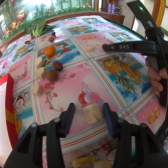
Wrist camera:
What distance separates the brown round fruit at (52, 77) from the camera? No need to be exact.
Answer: Looks like 14 centimeters.
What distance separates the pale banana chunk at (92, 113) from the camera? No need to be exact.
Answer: Looks like 10 centimeters.
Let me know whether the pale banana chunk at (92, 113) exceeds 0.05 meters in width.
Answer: no
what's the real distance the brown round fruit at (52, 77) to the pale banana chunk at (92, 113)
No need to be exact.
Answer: Estimated: 10 centimeters.
